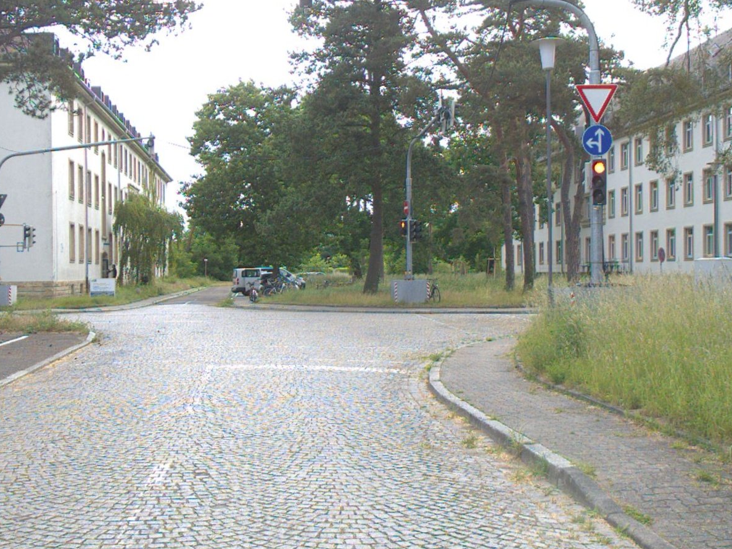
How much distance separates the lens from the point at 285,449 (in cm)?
867

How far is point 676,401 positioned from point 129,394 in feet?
22.2

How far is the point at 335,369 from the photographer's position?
52.7ft

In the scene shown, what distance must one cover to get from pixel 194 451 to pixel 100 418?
2350 mm

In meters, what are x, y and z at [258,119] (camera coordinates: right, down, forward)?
(-6.72, -9.19, 61.90)

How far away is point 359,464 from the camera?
8.15 m

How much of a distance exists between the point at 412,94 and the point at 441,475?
35.6 m

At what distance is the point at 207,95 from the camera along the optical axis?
6115cm

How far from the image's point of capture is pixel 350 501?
22.2 feet

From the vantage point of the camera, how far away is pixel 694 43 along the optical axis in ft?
84.1

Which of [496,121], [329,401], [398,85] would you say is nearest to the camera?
[329,401]

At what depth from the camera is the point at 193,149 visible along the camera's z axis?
61.5 m

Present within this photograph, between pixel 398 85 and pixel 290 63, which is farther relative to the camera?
pixel 290 63

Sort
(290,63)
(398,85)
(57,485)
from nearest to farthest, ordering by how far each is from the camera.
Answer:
1. (57,485)
2. (398,85)
3. (290,63)

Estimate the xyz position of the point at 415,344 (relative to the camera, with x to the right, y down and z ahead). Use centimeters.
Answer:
(106, 143, 2145)

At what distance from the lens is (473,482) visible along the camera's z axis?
7480 millimetres

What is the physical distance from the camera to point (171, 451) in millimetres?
8493

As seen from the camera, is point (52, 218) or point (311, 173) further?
point (52, 218)

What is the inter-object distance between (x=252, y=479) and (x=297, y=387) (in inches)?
237

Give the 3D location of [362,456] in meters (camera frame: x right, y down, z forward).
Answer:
(-0.03, 1.47, 8.48)

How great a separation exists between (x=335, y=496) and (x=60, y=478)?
218 centimetres

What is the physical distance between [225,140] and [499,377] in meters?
50.0

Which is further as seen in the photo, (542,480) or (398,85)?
(398,85)
